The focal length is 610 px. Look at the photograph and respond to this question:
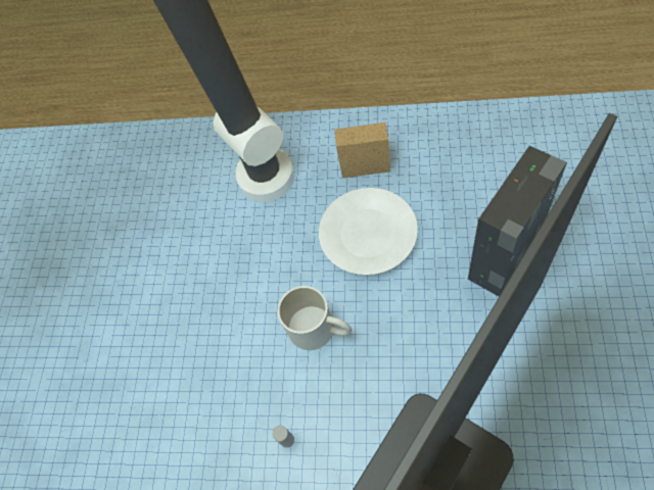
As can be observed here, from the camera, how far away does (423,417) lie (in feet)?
2.945

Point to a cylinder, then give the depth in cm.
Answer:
(283, 436), 86.5 cm

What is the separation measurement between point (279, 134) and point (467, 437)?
55.5 centimetres

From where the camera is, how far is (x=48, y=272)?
3.651ft

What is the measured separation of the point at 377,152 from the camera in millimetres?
1058

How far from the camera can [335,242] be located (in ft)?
3.452

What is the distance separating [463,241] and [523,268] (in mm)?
568

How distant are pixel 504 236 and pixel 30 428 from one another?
0.800m

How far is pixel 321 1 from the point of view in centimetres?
269.0

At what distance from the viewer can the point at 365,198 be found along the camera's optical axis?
1.082m

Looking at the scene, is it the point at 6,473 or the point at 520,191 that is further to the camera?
the point at 6,473

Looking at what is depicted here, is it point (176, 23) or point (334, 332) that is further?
point (334, 332)

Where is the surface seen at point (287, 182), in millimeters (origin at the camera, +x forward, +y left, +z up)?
(1102, 72, 114)

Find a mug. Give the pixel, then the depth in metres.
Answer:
[308, 314], 1.002 metres

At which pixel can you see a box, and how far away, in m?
[514, 218], 0.813 m

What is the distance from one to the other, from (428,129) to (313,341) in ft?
1.553

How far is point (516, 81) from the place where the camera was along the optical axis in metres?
2.344

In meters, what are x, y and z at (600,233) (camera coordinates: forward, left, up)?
(1.005, -0.451, 0.020)

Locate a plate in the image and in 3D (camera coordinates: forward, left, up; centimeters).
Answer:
(368, 231), at (106.0, -7.2, 2.4)

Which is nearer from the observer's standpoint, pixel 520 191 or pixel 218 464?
pixel 520 191

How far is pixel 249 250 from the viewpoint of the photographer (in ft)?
3.536
